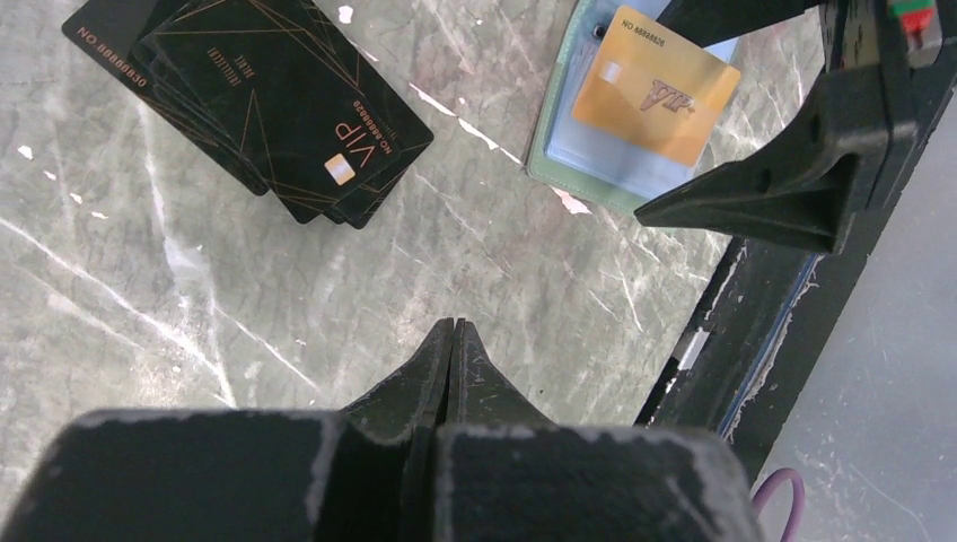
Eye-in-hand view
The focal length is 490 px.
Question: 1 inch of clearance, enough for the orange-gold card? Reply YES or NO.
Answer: NO

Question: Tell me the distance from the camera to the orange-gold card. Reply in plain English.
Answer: Measured from the camera, the orange-gold card is 9.7 inches away.

